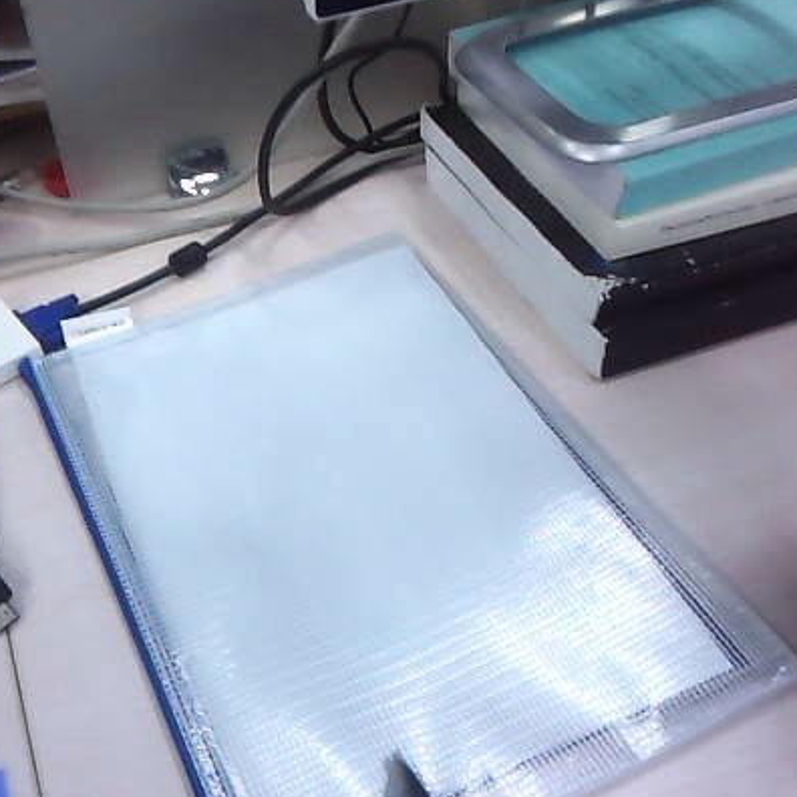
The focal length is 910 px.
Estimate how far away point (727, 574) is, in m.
0.405
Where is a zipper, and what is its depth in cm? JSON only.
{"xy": [131, 600], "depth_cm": 40.8}
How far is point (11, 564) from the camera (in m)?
0.427
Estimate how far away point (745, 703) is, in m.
0.365
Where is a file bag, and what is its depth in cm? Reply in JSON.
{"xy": [393, 544], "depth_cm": 42.5}
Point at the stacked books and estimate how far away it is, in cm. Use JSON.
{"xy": [665, 162], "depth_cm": 45.7}
